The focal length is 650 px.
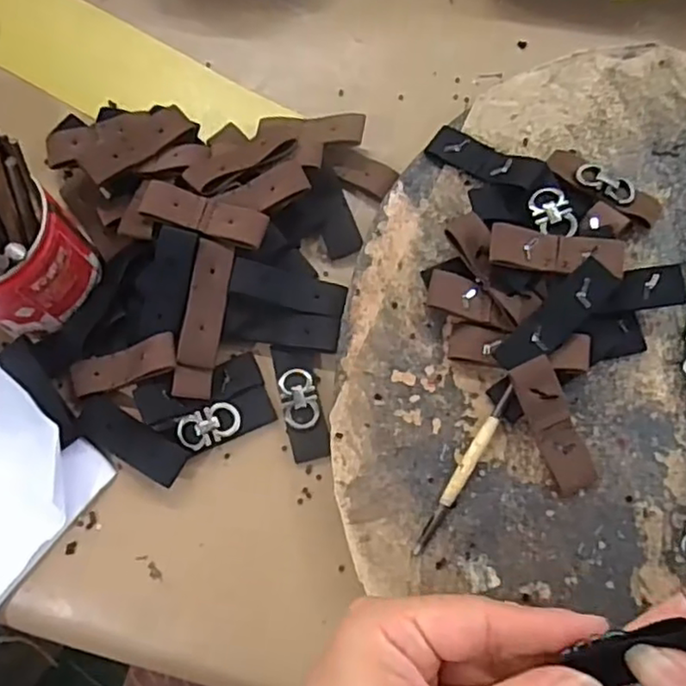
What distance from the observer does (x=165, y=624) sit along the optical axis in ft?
1.004

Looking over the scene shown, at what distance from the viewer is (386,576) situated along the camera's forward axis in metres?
0.288

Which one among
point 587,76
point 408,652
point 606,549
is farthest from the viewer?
point 587,76

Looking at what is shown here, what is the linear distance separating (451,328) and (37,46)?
31.5 cm

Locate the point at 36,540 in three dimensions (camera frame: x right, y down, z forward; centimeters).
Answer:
(-14.3, 9.3, 30.5)

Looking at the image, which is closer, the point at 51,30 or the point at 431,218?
the point at 431,218

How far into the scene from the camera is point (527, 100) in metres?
0.363

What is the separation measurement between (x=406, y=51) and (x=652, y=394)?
244 millimetres

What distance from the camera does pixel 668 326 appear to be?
12.54 inches

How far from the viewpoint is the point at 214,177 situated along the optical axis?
1.122ft

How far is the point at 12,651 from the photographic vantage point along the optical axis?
0.799 m

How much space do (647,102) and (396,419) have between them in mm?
227

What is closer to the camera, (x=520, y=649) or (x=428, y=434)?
(x=520, y=649)

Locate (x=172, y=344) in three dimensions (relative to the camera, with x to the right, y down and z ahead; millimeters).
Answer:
(-84, 1, 321)

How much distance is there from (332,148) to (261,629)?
0.253 metres

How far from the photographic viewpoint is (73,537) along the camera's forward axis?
31.3 cm

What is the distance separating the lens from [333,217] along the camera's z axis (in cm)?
35.3

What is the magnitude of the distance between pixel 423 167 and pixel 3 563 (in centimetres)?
28.7

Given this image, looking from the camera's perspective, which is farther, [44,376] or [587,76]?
[587,76]

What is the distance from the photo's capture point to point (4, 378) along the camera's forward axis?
326mm

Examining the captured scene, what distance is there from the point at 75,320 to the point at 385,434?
0.170 m

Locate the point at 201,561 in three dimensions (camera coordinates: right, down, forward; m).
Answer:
(-0.067, 0.104, 0.309)

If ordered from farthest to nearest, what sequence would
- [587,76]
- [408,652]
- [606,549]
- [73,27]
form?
[73,27] > [587,76] > [606,549] > [408,652]
